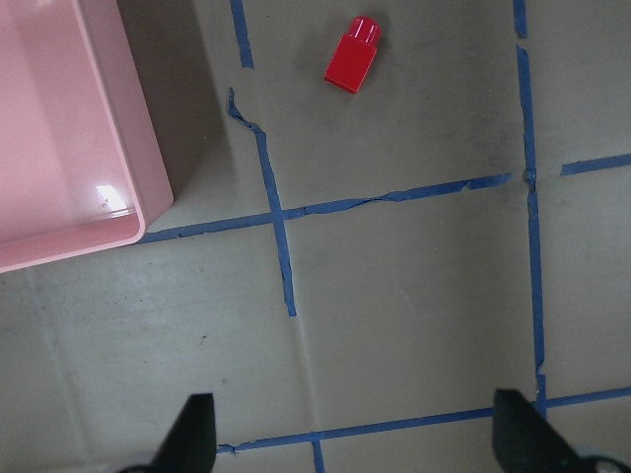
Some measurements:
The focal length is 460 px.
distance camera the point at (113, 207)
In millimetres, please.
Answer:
430 millimetres
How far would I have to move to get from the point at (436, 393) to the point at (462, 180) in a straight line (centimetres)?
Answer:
22.1 centimetres
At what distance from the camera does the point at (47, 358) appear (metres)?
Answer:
0.469 metres
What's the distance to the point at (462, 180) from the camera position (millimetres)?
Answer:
425 millimetres
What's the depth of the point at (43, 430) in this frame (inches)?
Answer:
19.2 inches
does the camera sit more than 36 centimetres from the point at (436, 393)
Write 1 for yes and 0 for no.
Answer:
1
